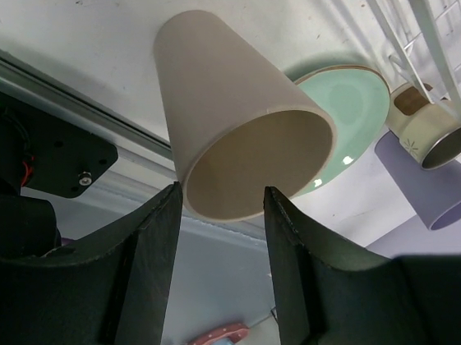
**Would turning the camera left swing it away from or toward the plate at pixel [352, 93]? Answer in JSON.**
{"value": "away from"}

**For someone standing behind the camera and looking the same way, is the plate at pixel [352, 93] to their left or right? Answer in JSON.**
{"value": "right"}

